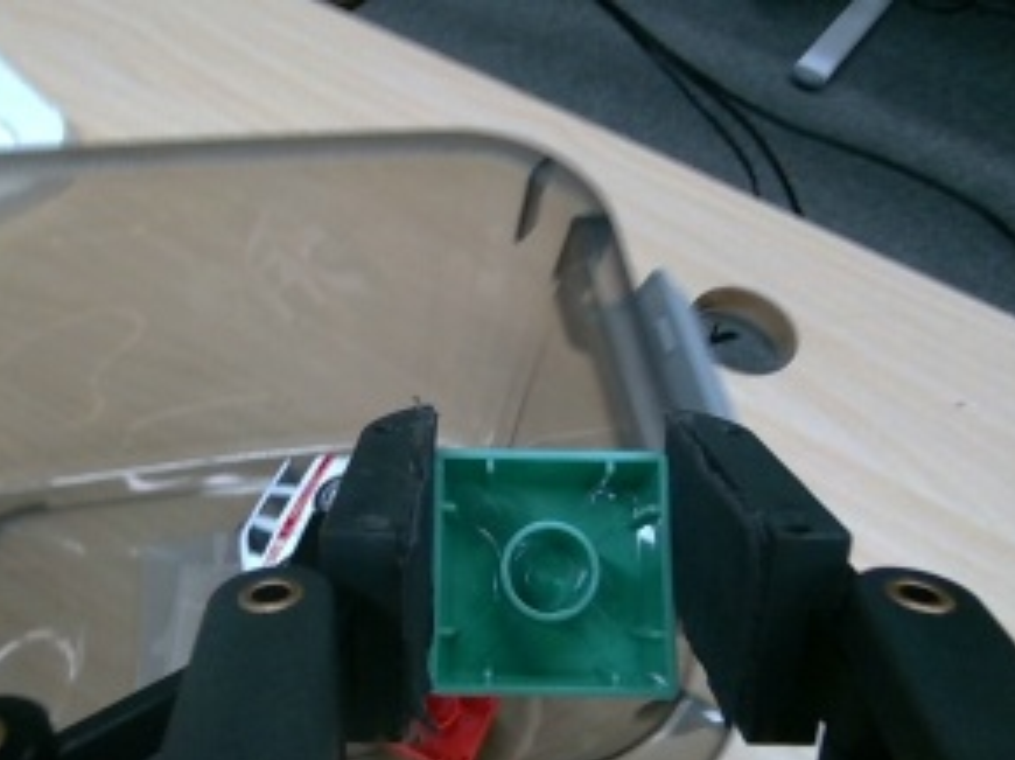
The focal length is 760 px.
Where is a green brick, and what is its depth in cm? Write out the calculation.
Location: (551, 576)
Edges: (551, 453), (551, 691)
Size in the image = 691 - 453 = 238 px
Physical size ≈ 3.0 cm
Distance = focal length × physical size / size in the image = 760 × 3.0 / 238 = 9.6 cm
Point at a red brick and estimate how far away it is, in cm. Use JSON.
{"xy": [446, 733], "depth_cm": 21.7}
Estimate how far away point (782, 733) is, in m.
0.077
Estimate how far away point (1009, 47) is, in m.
1.645
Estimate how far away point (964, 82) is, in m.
1.563
